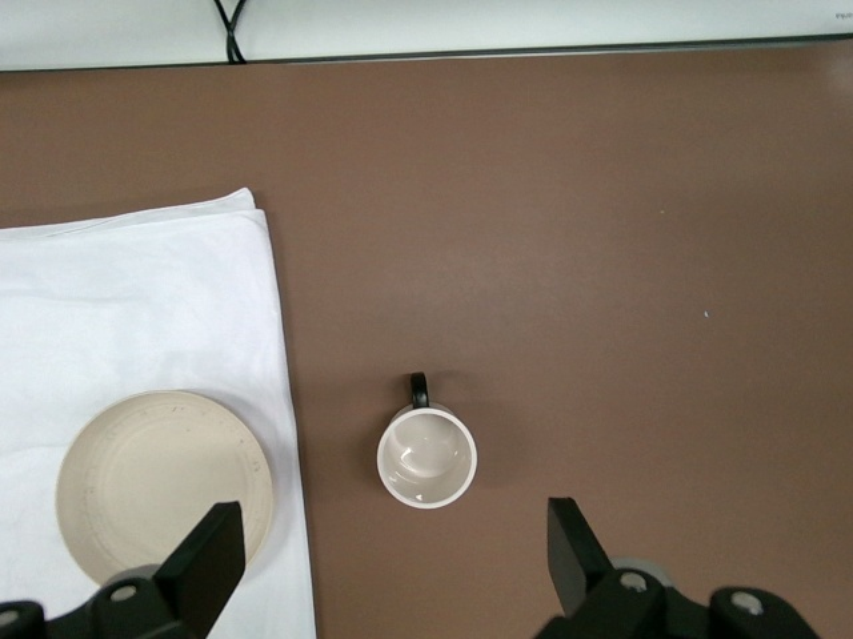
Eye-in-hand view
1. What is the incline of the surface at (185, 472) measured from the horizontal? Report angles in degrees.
0 deg
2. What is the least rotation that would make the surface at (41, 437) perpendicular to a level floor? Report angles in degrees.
89 deg
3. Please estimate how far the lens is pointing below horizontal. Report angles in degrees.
88 deg
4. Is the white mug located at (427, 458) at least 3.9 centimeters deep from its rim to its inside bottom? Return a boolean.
true
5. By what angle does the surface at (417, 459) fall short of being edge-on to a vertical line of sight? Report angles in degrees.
87 deg
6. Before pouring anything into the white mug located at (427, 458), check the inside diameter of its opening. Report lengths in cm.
8.9 centimeters
